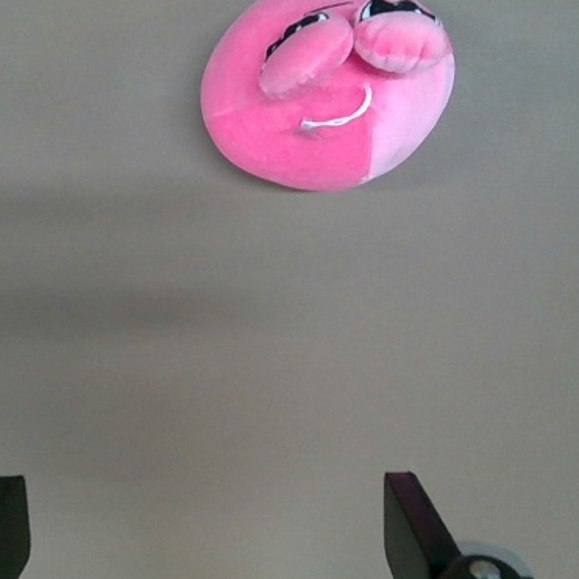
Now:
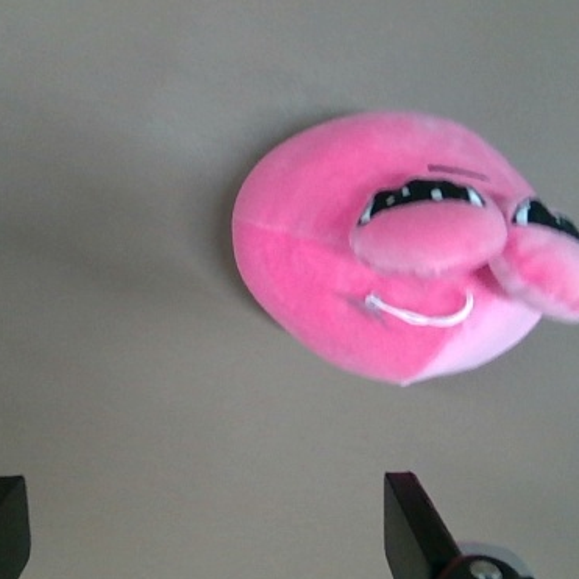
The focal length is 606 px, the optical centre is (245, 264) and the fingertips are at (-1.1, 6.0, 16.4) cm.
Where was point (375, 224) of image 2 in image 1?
[266, 67]
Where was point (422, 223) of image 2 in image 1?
[289, 50]
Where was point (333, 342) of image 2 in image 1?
[303, 170]
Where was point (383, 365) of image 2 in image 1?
[344, 169]
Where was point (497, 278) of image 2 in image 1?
[371, 64]
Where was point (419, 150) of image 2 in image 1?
[293, 7]
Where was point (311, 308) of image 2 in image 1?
[274, 152]
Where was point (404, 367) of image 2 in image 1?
[357, 162]
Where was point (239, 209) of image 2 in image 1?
[204, 112]
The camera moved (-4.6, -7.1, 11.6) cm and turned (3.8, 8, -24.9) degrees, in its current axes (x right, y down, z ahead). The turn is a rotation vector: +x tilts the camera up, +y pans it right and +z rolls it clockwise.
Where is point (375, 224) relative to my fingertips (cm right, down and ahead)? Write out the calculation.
In image 1: (266, 67)
Lens distortion: small
Corrected for the turn = (266, 67) rotated by (-3.8, -8, 24.9) degrees = (255, 119)
Disparity in x = 255 - 375 = -120 px
Pixels from centre = 255 - 245 = 10 px
Depth = (focal length * move right - pixels from centre * move ahead) / disparity = (606 * (-4.6) - 10 * 11.6) / (-120) = (-2787.6 - 116) / (-120) = -2903.6 / (-120) = 24.2 cm
Right of the camera = (x - centre x) * depth / focal length = (375 - 245) * 24.2 / 606 = 5.2 cm
Down from the camera = (y - centre y) * depth / focal length = (224 - 264) * 24.2 / 606 = -1.6 cm
Offset = (right, down, depth) - fingertips = (5.2, -1.6, 24.2) - (-1.1, 6.0, 16.4) = (6.3, -7.6, 7.8) cm
Between the fingers? no
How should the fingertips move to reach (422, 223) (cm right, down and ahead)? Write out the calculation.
In image 1: (289, 50)
Lens distortion: small
Corrected for the turn = (289, 50) rotated by (-3.8, -8, 24.9) degrees = (282, 114)
Disparity in x = 282 - 422 = -140 px
Pixels from centre = 282 - 245 = 37 px
Depth = (focal length * move right - pixels from centre * move ahead) / disparity = (606 * (-4.6) - 37 * 11.6) / (-140) = (-2787.6 - 429.2) / (-140) = -3216.8 / (-140) = 23.0 cm
Right of the camera = (x - centre x) * depth / focal length = (422 - 245) * 23.0 / 606 = 6.7 cm
Down from the camera = (y - centre y) * depth / focal length = (223 - 264) * 23.0 / 606 = -1.6 cm
Offset = (right, down, depth) - fingertips = (6.7, -1.6, 23.0) - (-1.1, 6.0, 16.4) = (7.8, -7.6, 6.6) cm
Between the fingers? no
